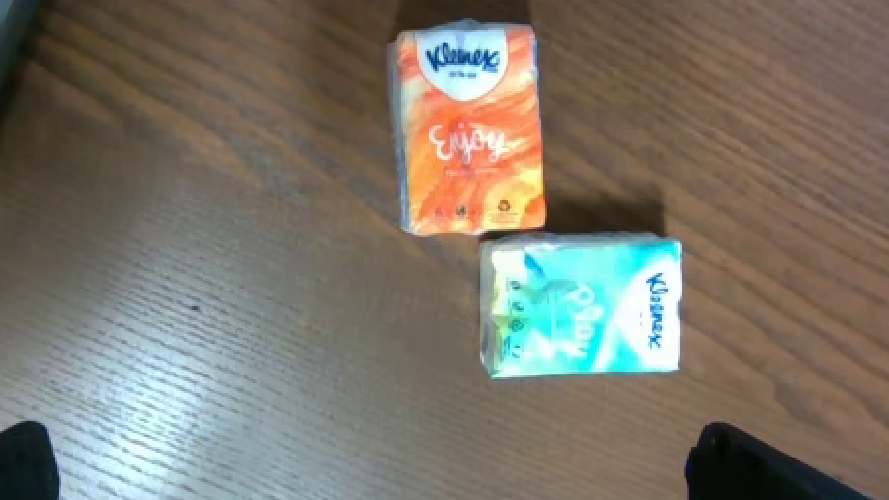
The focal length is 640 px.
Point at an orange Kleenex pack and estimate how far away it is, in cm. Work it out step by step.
Location: (465, 64)
Edge pixels: (461, 23), (472, 234)
Span in the image = √((472 - 461)² + (234 - 23)²) = 211 px
True span ≈ 7.6 cm
Distance = focal length × true span / span in the image = 640 × 7.6 / 211 = 23.1 cm
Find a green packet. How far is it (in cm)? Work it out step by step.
Location: (579, 291)
Edge pixels: (483, 307), (678, 304)
Span in the image = √((678 - 483)² + (307 - 304)²) = 195 px
True span ≈ 7.4 cm
Distance = focal length × true span / span in the image = 640 × 7.4 / 195 = 24.3 cm
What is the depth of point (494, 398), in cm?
27.2
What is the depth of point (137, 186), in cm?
25.1
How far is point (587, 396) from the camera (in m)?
0.275
